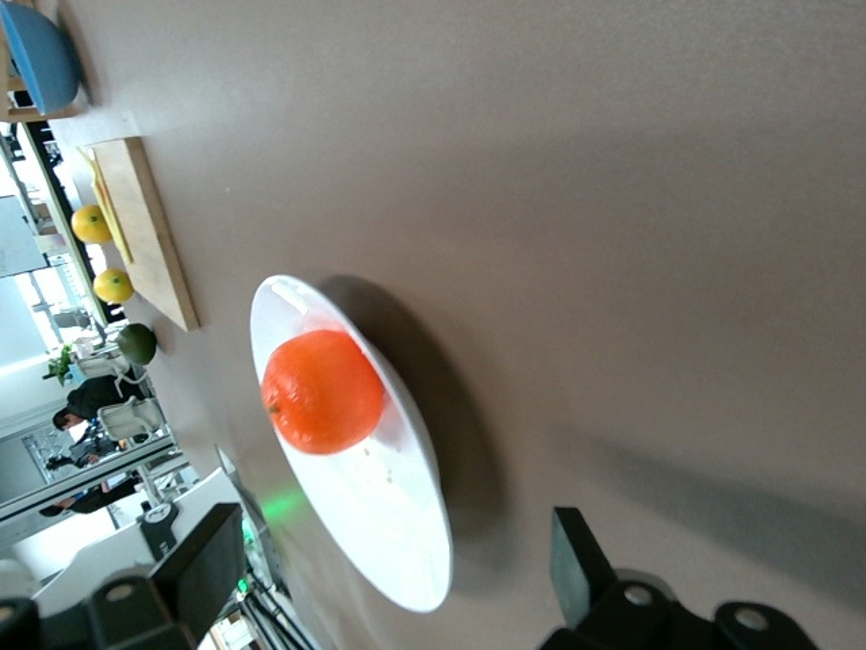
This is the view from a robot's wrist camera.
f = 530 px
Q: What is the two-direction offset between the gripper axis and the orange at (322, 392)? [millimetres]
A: 49 mm to the left and 12 mm up.
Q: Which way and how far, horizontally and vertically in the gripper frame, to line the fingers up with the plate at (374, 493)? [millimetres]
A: 32 mm to the left and 83 mm down.
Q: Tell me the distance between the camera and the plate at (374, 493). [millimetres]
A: 375 mm.
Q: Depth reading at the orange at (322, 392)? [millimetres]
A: 280 mm.
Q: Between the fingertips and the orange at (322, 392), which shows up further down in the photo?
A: The fingertips.
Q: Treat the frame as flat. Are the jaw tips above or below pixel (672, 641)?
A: Above.
